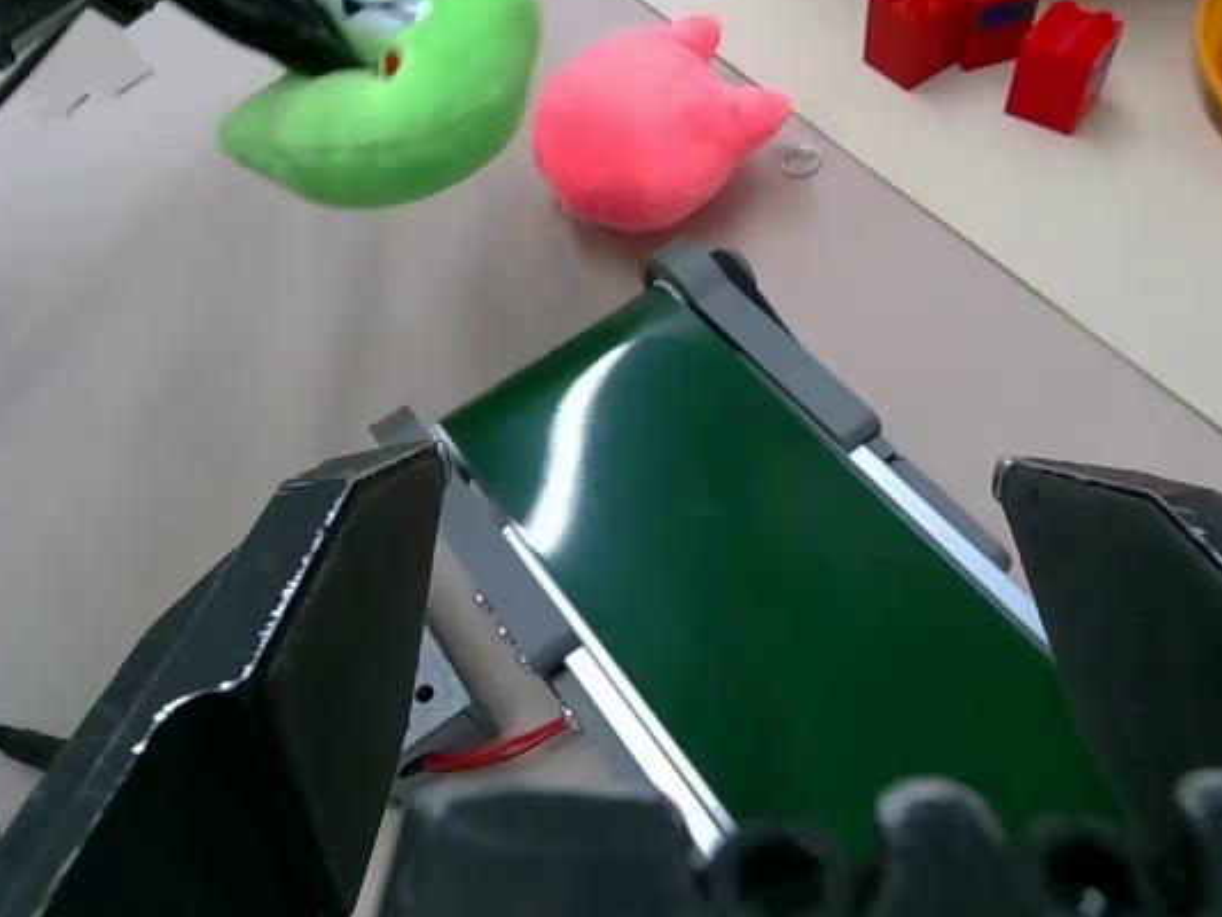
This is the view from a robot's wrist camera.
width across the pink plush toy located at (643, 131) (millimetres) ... 78
